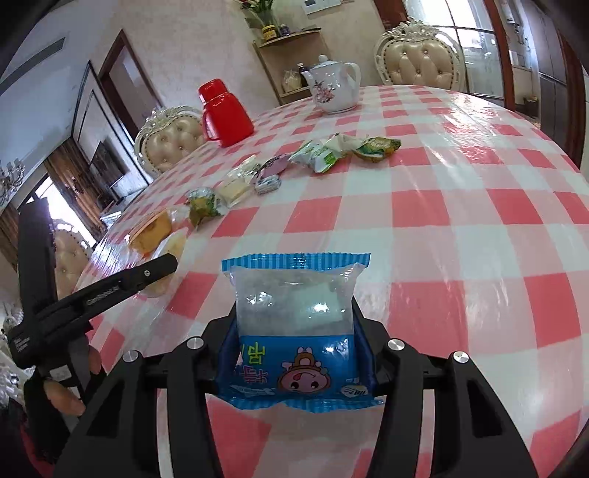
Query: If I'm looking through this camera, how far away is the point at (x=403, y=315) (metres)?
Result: About 0.131 m
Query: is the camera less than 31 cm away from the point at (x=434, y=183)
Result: Yes
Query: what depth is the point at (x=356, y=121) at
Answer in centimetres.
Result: About 42.6 cm
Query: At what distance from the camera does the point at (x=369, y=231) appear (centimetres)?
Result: About 19.6 cm
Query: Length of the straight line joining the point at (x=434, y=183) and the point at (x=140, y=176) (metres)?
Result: About 3.349 m
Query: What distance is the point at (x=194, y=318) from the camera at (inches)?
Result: About 7.7 in
